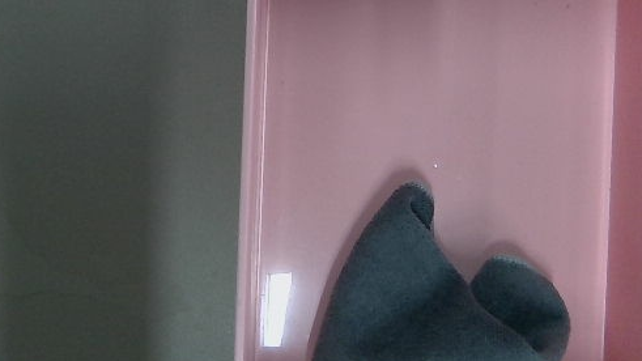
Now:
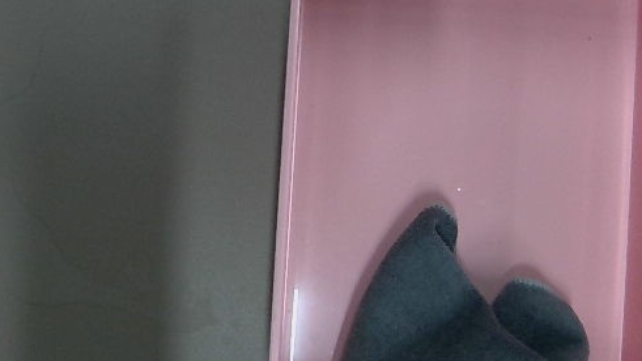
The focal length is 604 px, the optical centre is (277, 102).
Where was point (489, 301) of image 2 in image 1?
[468, 280]
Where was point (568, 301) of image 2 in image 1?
[548, 277]
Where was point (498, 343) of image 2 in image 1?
[476, 322]
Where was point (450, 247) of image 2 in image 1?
[426, 226]
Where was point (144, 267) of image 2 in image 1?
[111, 254]
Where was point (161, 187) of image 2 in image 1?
[126, 171]
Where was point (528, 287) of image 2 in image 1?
[508, 264]
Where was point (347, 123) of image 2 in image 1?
[318, 100]
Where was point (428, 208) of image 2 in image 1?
[403, 185]
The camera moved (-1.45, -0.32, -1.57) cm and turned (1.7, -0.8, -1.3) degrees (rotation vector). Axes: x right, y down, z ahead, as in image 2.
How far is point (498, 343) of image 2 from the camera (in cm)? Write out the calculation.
Same point in image 1: (476, 322)
Lens distortion: small
Without the rotation = (476, 322) rotated by (-1.7, 0.8, 1.3) degrees = (482, 348)
Shift in x = 482 - 498 = -16 px
Pixels from centre = 482 - 277 = 205 px
Depth = (focal length * move right - pixels from centre * move ahead) / shift = (604 * (-1.45) - 205 * (-1.57)) / (-16) = (-875.8 - (-321.85)) / (-16) = -553.95 / (-16) = 34.6 cm
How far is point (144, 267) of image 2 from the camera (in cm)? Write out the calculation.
Same point in image 1: (111, 254)
Lens distortion: small
Without the rotation = (111, 254) rotated by (-1.7, 0.8, 1.3) degrees = (115, 269)
Shift in x = 115 - 144 = -29 px
Pixels from centre = 115 - 277 = -162 px
Depth = (focal length * move right - pixels from centre * move ahead) / shift = (604 * (-1.45) - (-162) * (-1.57)) / (-29) = (-875.8 - 254.34) / (-29) = -1130.14 / (-29) = 39.0 cm
